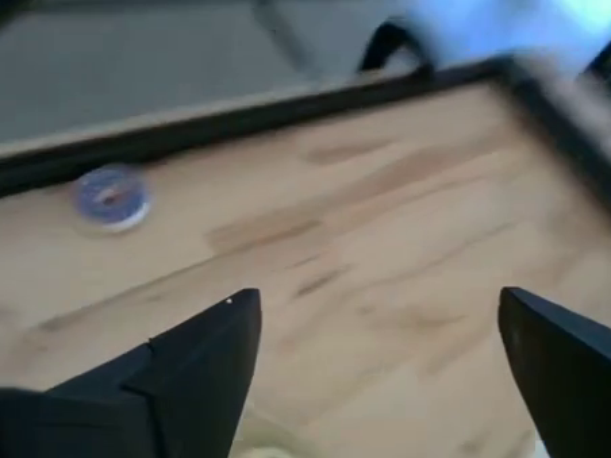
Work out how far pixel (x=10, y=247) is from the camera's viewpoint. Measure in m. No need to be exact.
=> In camera coordinates, pixel (x=10, y=247) has a depth of 0.29 m.
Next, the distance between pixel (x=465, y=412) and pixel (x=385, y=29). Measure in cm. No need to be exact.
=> Pixel (x=385, y=29) lies at a distance from pixel (x=465, y=412) of about 41 cm.
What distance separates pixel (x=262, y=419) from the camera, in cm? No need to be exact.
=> The depth of pixel (x=262, y=419) is 27 cm.
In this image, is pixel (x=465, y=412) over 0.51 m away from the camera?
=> no
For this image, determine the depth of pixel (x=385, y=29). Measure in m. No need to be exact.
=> The distance from the camera to pixel (x=385, y=29) is 0.49 m.
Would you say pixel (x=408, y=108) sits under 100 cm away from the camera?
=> yes
